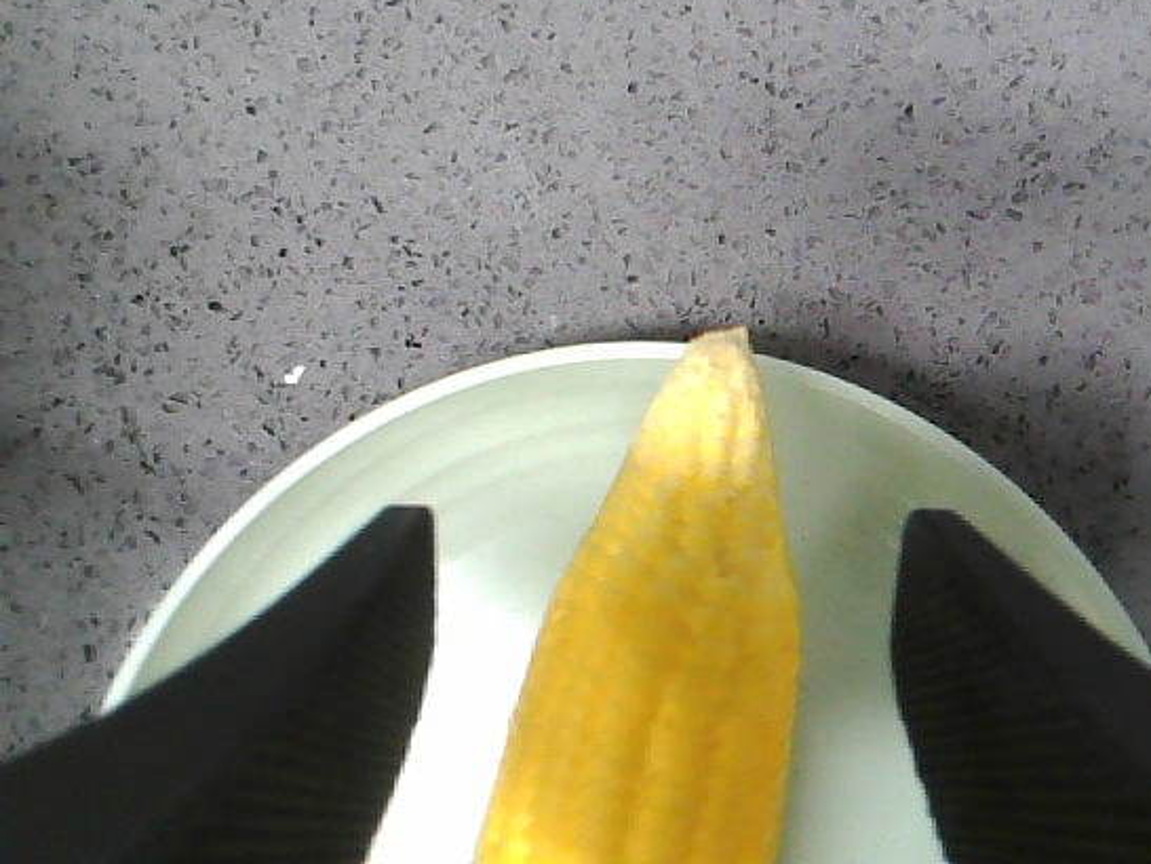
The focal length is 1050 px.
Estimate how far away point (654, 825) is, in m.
0.138
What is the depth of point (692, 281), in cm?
21.6
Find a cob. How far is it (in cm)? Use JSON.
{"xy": [677, 654], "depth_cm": 14.3}
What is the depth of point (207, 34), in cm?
22.6
